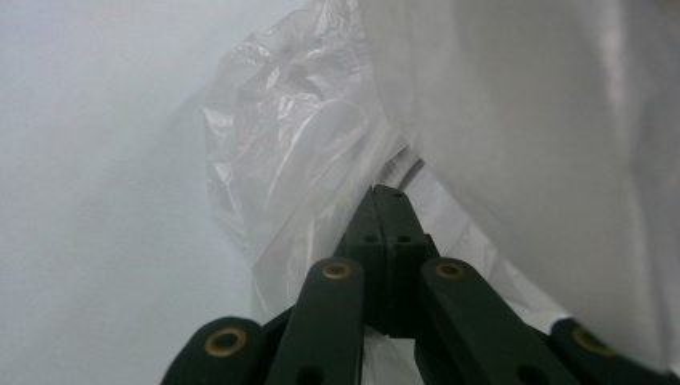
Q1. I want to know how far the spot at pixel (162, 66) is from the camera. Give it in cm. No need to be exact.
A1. 14 cm

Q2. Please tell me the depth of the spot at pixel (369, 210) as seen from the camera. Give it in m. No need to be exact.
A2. 0.10 m

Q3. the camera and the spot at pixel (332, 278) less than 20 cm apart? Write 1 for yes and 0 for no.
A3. 1

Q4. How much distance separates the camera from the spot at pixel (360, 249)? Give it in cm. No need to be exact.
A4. 8 cm

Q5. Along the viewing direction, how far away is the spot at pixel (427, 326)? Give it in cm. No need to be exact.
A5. 7 cm

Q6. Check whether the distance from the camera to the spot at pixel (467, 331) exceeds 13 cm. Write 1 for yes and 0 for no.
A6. 0

